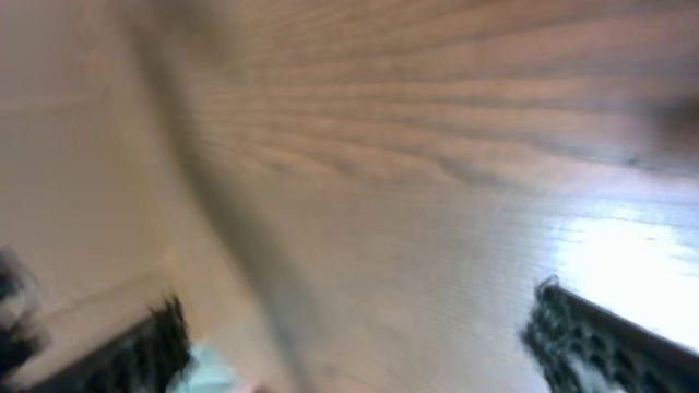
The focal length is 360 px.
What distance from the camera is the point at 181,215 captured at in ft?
1.825

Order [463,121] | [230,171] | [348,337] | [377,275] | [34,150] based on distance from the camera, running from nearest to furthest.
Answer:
[463,121] → [377,275] → [348,337] → [230,171] → [34,150]

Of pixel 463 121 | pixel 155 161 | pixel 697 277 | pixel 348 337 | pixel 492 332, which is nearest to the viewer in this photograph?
pixel 697 277

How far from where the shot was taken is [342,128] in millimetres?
214

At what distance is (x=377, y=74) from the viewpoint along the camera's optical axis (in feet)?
0.591

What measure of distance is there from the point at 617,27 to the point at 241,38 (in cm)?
23.3

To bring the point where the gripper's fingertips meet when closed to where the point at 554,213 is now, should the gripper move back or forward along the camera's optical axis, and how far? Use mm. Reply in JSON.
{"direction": "forward", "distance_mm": 43}

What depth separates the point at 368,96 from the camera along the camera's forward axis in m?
0.190

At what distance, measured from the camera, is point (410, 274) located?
21.2 cm

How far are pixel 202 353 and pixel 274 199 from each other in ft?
2.497

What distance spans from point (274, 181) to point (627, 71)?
241 millimetres

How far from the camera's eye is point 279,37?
0.230m

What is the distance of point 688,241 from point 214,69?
0.326 meters

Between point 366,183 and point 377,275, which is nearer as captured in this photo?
point 366,183

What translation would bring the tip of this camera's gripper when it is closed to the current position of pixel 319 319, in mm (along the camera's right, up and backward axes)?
(-24, -79, -228)

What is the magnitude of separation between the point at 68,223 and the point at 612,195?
830mm

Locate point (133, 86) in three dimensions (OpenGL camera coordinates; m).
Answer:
(-0.313, 0.159, -0.518)

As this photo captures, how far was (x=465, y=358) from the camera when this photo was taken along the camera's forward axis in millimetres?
201

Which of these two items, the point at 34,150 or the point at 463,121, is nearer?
the point at 463,121

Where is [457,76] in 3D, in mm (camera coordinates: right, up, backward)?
(47, 50, -149)

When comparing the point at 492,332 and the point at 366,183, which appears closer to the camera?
the point at 492,332

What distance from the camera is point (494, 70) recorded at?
13.7cm

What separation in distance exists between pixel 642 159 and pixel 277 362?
1.459ft

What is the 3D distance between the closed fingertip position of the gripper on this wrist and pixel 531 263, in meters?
0.099

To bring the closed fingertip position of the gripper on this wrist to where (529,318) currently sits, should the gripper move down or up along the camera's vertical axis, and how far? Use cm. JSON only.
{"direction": "down", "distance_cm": 2.1}

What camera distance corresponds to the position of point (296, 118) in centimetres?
24.5

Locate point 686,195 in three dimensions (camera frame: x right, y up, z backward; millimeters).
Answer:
(104, 0, -107)
